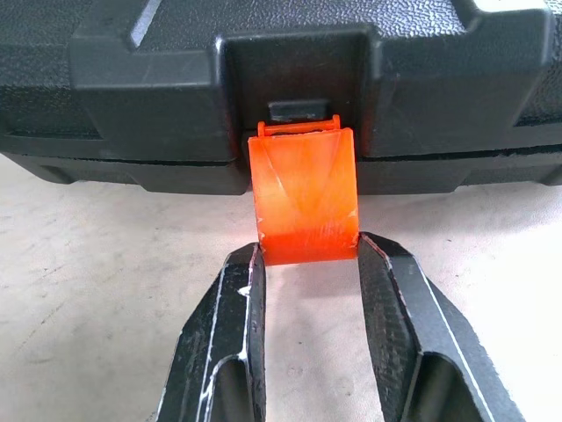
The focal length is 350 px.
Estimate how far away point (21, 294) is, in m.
0.117
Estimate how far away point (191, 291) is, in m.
0.115
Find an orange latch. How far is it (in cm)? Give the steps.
Position in the image: (302, 192)
Edge pixels: (299, 123), (310, 261)
Span in pixels = sqrt((310 - 299)**2 + (261 - 123)**2) = 138 px
Real span ~ 3.5 cm
Depth = focal length * real span / span in pixels = 350 * 3.5 / 138 = 8.9 cm
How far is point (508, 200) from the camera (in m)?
0.120
